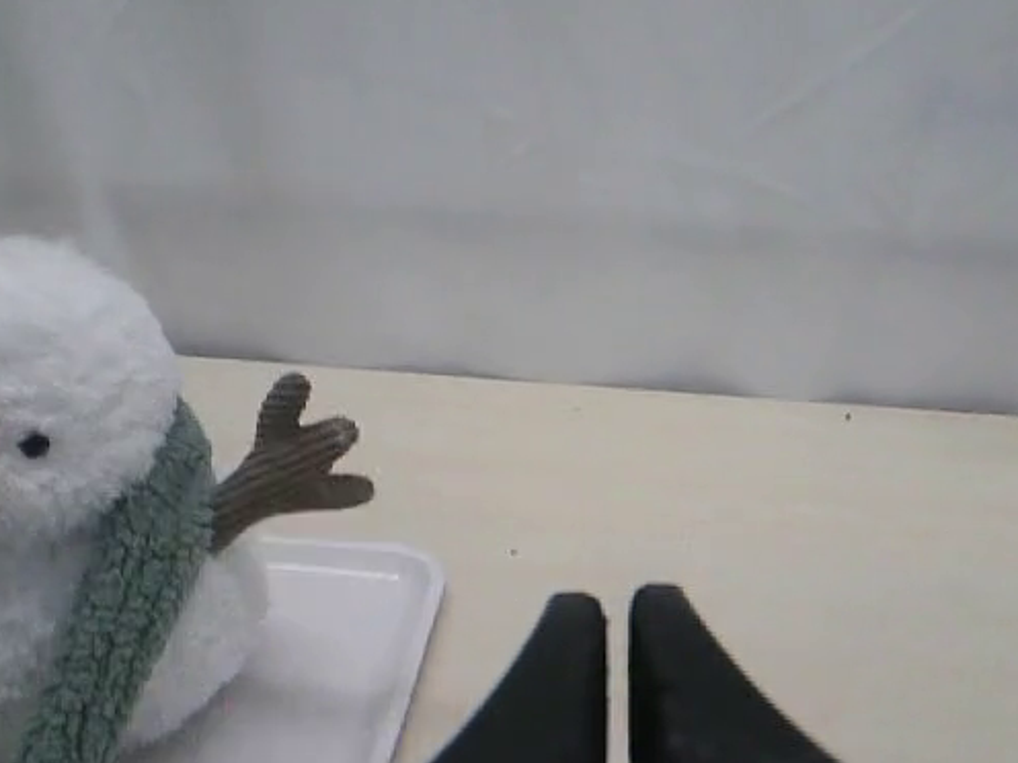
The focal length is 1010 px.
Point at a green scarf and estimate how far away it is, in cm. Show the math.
Pixel: (152, 544)
Edge pixels: (58, 642), (147, 681)
Apparent size = √((147 - 58)² + (681 - 642)²) = 97 px
Actual size ≈ 2.8 cm
Depth = focal length × actual size / apparent size = 1010 × 2.8 / 97 = 29.2 cm
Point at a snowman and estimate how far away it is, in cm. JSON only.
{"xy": [97, 599], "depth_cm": 31.0}
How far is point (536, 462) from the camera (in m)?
0.62
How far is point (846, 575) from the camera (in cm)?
52.8
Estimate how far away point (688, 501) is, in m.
0.59
